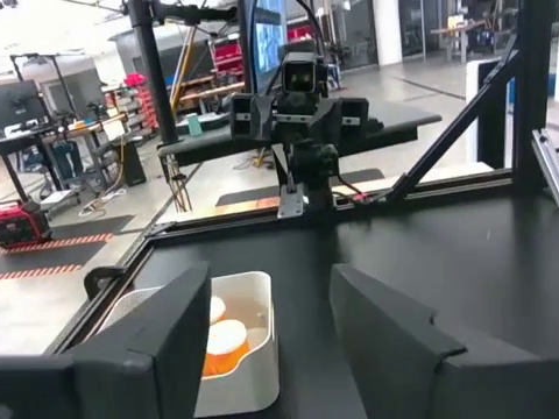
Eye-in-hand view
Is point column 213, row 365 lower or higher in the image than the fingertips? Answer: lower
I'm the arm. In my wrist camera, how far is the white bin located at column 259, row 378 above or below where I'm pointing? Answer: 8.4 in down
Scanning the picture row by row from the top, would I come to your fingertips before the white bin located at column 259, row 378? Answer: yes
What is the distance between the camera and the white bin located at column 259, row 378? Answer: 14.0 in
